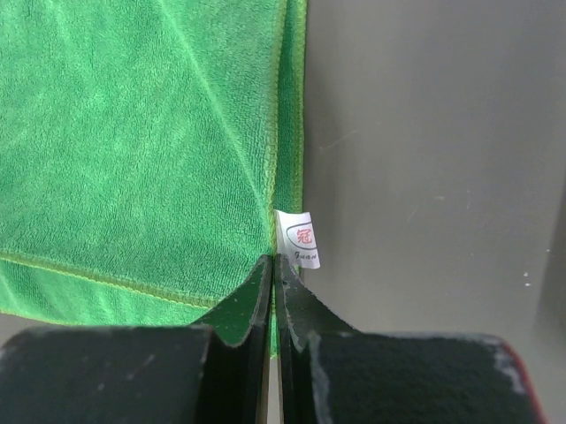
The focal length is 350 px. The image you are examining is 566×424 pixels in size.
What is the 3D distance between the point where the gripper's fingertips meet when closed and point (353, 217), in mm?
57

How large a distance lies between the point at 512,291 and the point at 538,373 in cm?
4.5

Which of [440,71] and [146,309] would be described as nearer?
[440,71]

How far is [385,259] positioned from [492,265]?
2.02 inches

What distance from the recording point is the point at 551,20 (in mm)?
148

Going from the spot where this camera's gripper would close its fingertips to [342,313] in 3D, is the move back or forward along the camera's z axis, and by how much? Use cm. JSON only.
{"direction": "forward", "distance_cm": 4.5}

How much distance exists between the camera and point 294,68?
176mm

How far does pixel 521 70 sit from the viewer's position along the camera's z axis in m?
0.154

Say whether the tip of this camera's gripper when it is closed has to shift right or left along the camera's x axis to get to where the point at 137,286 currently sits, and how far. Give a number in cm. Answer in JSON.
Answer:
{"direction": "left", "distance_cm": 7.9}

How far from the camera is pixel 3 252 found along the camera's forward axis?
0.216 metres

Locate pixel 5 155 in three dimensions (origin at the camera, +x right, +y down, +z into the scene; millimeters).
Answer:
(-174, -38, 215)

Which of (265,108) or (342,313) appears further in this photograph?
(342,313)

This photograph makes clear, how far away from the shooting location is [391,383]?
3.1 centimetres

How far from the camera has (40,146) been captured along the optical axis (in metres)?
0.211

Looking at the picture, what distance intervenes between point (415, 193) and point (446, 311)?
64mm

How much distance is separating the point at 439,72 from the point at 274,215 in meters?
0.104

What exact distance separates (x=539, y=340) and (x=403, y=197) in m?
0.098

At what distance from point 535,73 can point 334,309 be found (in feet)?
0.489

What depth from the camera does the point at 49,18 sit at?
0.671ft

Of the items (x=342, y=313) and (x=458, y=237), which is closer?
(x=458, y=237)

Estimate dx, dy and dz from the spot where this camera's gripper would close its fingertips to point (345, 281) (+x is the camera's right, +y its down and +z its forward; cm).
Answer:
(3.8, 1.6, 4.1)

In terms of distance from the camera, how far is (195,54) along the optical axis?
179 millimetres

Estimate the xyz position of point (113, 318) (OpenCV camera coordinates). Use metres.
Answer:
(-0.108, 0.066, 0.220)

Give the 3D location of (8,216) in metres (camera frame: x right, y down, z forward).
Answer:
(-0.173, 0.001, 0.215)

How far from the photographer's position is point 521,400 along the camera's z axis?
0.030 meters
